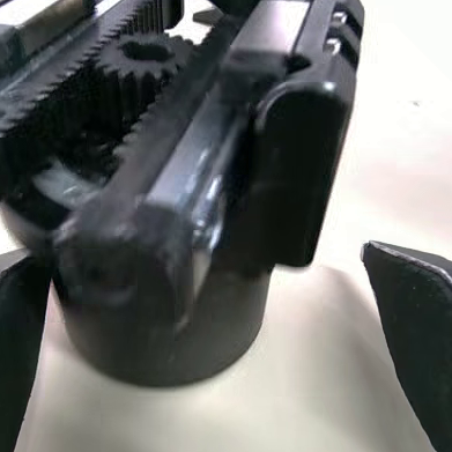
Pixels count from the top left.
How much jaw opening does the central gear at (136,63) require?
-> 1.7 cm
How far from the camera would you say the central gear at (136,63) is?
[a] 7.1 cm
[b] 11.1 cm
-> a
